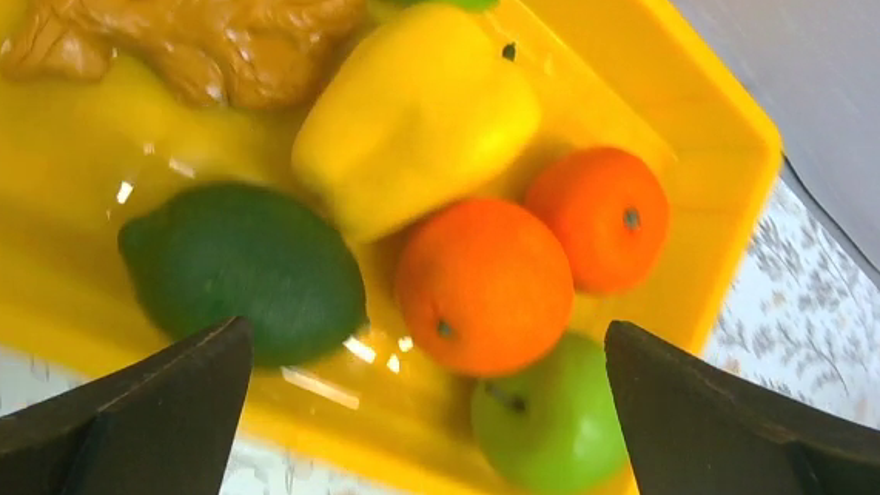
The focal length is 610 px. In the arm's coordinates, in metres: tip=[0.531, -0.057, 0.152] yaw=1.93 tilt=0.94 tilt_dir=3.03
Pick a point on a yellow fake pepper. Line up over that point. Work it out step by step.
Yellow fake pepper: at (426, 111)
Spot straight below the gripper: (340, 304)
Error right in the image: about 0.040 m
Error up in the image: about 0.067 m
Image right, in the arm's axes = (cos(yaw), sin(yaw)) = (cos(1.93), sin(1.93)) = (-0.352, 0.936)
Image up, in the arm's axes = (-sin(yaw), cos(yaw)) = (-0.936, -0.352)
Move = error right * image right + error up * image up = 0.040 * (-0.352, 0.936) + 0.067 * (-0.936, -0.352) = (-0.077, 0.014) m
New position = tip + move = (0.531, -0.057) + (-0.077, 0.014) = (0.454, -0.043) m
Distance to move = sqrt((-0.077)^2 + 0.014^2) = 0.078 m
Already lined up (within 0.02 m)? 0.078 >= 0.02, so no
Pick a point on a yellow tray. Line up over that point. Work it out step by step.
Yellow tray: at (47, 153)
Spot straight below the gripper: (340, 304)
Error right in the image: about -0.082 m
Error up in the image: about 0.051 m
Image right, in the arm's axes = (cos(yaw), sin(yaw)) = (cos(1.93), sin(1.93)) = (-0.352, 0.936)
Image up, in the arm's axes = (-sin(yaw), cos(yaw)) = (-0.936, -0.352)
Move = error right * image right + error up * image up = -0.082 * (-0.352, 0.936) + 0.051 * (-0.936, -0.352) = (-0.019, -0.095) m
New position = tip + move = (0.531, -0.057) + (-0.019, -0.095) = (0.512, -0.152) m
Distance to move = sqrt((-0.019)^2 + (-0.095)^2) = 0.097 m
Already lined up (within 0.02 m)? 0.097 >= 0.02, so no
